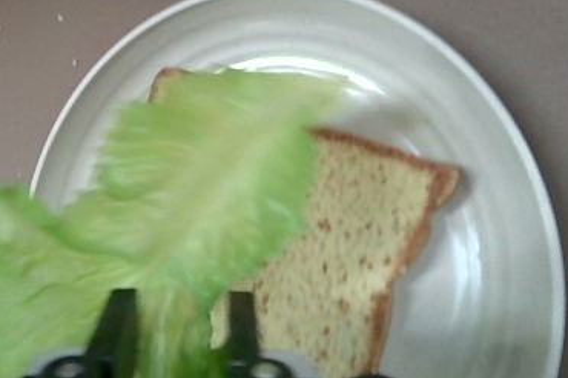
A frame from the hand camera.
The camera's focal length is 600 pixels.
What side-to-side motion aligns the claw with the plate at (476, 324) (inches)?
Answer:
right 3.5 in
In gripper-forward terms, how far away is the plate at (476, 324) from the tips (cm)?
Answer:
about 1.9 cm
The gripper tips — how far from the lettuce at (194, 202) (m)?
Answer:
about 0.035 m
